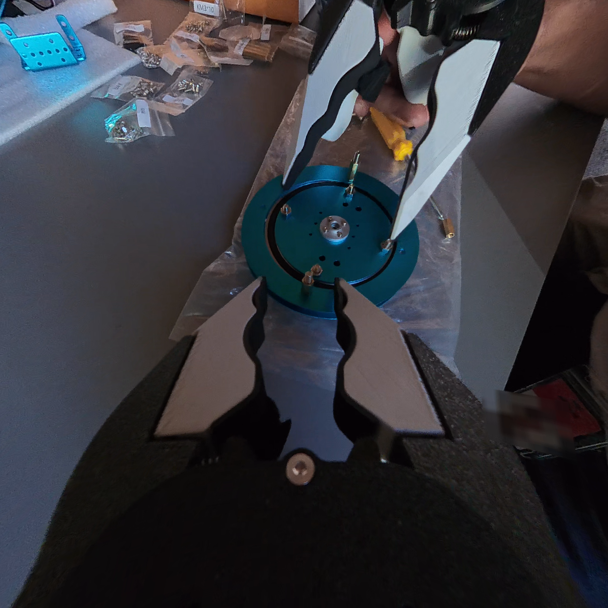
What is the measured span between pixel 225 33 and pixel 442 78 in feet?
0.986

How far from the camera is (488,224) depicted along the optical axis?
0.705 feet

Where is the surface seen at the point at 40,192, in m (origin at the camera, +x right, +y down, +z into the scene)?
(-0.213, -0.090, 0.206)

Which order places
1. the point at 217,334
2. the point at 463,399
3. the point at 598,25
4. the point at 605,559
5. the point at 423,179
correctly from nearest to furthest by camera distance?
the point at 463,399
the point at 217,334
the point at 423,179
the point at 598,25
the point at 605,559

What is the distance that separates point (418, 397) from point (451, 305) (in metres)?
0.139

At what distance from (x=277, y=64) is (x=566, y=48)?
0.271 meters

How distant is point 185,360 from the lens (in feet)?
0.267

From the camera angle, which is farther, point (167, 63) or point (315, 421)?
point (167, 63)

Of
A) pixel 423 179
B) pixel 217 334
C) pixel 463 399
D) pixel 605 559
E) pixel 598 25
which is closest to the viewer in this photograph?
pixel 463 399

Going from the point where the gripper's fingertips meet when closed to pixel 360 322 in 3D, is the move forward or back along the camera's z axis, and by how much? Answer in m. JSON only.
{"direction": "back", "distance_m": 0.053}

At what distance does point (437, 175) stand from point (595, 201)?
1.194 feet

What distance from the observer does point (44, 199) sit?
20.3 centimetres

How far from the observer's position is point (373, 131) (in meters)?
0.253

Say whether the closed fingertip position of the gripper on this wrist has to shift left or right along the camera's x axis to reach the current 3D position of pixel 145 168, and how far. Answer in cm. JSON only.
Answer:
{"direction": "left", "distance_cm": 13.7}

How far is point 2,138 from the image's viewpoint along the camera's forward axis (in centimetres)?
22.2

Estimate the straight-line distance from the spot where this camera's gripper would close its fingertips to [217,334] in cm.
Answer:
7.3

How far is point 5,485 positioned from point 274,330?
16.1 centimetres

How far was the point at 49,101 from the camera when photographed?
240 millimetres

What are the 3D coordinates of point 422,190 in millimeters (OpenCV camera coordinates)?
(68, -66, 148)

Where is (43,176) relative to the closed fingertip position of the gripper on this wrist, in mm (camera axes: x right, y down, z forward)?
(-217, -91, 59)

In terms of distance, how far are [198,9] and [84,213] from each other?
31.6cm

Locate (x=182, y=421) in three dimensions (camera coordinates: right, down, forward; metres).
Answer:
(-0.031, 0.030, 0.064)

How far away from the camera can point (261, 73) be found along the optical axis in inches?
11.01

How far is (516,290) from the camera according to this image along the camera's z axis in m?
0.192

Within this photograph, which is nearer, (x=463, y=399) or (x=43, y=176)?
(x=463, y=399)

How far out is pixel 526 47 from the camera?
122mm

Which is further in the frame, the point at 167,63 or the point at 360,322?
the point at 167,63
